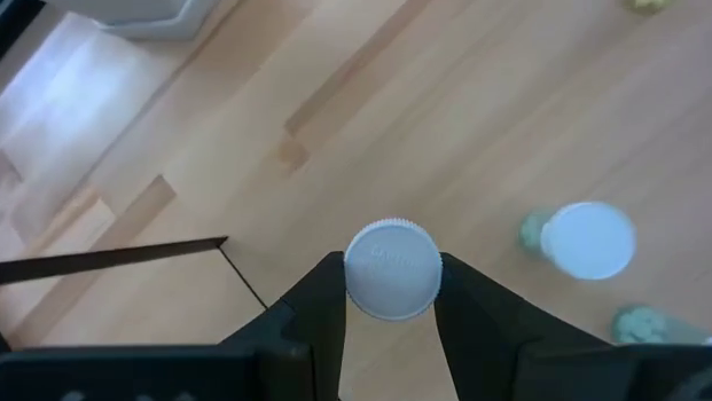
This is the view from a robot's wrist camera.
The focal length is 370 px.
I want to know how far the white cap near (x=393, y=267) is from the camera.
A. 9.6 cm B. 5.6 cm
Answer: A
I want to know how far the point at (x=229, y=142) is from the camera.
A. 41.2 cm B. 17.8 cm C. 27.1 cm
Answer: C
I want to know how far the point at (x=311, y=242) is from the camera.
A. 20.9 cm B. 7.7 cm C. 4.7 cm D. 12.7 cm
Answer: A
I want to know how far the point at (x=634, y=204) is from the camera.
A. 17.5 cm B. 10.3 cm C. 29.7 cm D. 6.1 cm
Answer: A
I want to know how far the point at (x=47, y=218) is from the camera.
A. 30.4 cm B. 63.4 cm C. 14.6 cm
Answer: A
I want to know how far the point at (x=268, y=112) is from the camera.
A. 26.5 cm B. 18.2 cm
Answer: A
